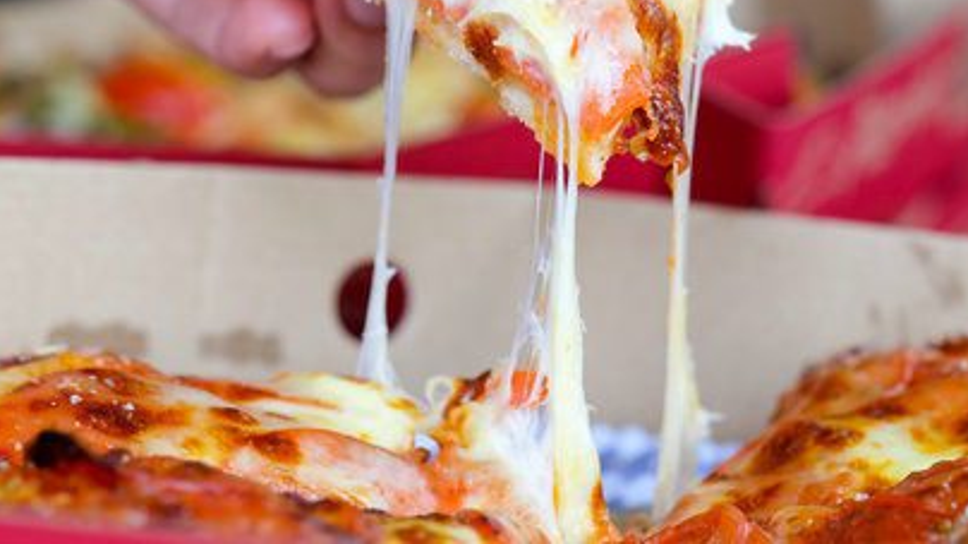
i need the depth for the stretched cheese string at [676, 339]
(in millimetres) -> 423
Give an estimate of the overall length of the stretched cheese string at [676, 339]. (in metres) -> 0.083
